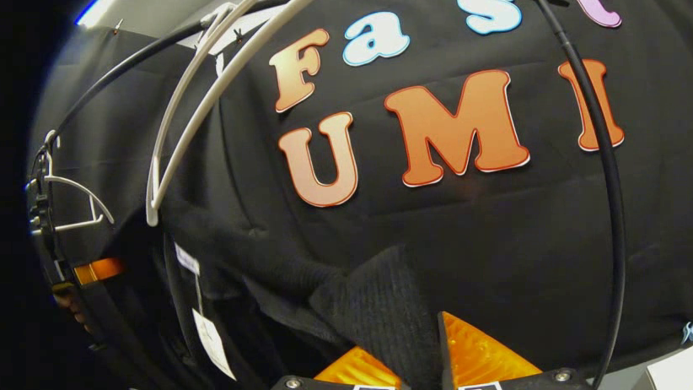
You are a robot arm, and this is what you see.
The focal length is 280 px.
By what amount is point (306, 170) deeper than point (438, 294) in millimetres?
175 millimetres

Which would the camera see as farther away: point (206, 181) or the curved black rail at (616, 216)?
point (206, 181)

Give me the range from the camera to point (215, 64). In millimetres, please.
1224 millimetres

Quick one: depth of point (524, 193) in millimetres?
635 millimetres

In this picture, how far from the camera is point (304, 230) in millimetres?
1021 millimetres

distance from camera to point (339, 48) in millimetres?
891 millimetres

